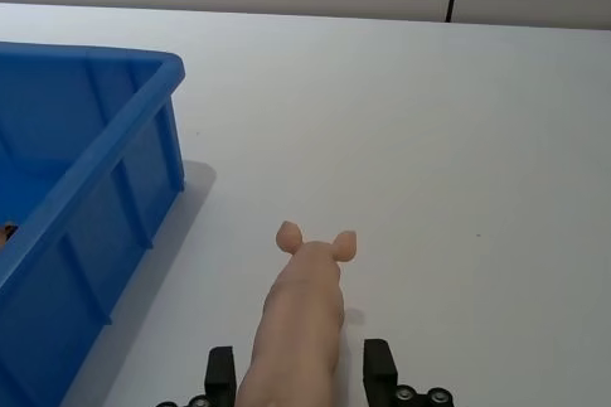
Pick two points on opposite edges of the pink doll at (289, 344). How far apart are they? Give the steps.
Real span ≈ 2.8 cm
Edges: (255, 340), (339, 351)
Span in pixels = sqrt((339 - 255)^2 + (351 - 340)^2) = 85 px
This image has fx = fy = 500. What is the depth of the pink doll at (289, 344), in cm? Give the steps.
Distance = focal length * real span / span in pixels = 500 * 2.8 / 85 = 16.5 cm
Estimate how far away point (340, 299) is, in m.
0.180
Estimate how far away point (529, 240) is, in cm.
25.3
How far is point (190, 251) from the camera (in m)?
0.252
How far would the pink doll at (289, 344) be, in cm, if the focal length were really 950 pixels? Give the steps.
Distance = focal length * real span / span in pixels = 950 * 2.8 / 85 = 31.3 cm
